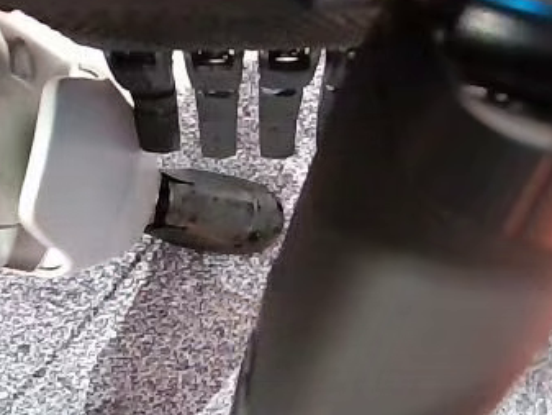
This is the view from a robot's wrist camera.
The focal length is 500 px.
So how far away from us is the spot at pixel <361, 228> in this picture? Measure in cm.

6.1 cm

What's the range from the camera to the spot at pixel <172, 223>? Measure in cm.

40.5 cm

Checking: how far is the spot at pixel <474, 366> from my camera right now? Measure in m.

0.066 m

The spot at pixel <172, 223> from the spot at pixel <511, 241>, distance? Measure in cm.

36.6 cm

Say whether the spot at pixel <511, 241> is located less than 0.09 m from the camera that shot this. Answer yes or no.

yes

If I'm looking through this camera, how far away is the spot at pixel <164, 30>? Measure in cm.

7.2 cm

